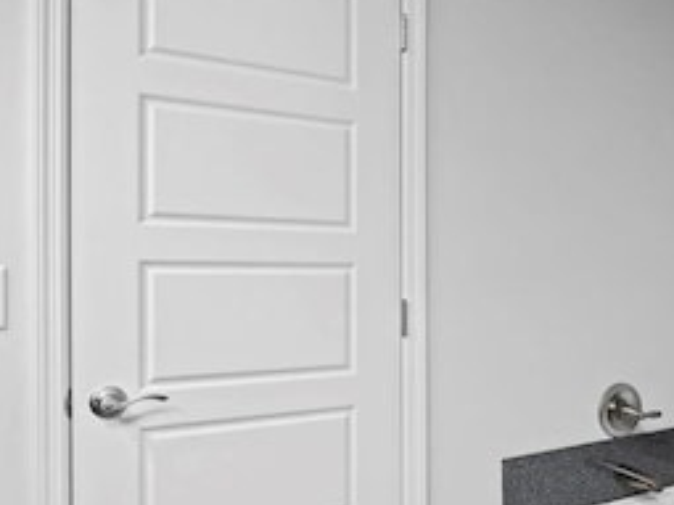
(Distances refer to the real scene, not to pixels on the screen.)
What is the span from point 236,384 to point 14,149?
2.22ft

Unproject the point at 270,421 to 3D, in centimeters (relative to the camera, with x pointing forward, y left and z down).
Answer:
(191, 14, 42)

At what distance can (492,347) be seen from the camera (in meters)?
2.12

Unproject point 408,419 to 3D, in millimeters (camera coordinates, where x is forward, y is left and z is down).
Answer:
(2013, -202, 454)

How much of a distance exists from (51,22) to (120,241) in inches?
18.4

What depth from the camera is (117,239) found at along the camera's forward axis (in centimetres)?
180

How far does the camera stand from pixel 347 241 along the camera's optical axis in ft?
6.50

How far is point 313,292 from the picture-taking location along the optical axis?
1951 mm

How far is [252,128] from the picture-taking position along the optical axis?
1910 millimetres

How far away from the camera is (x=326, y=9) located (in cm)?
198

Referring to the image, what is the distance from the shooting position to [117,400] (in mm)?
1777

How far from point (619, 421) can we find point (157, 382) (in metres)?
1.38

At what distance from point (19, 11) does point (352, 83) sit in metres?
0.71

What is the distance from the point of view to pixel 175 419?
1830mm

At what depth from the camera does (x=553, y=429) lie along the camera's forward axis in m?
2.18

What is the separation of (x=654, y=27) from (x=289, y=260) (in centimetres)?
149

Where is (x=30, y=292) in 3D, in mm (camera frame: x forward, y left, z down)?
(1736, 598, 87)

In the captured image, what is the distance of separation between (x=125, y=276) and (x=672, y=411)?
1.75 meters
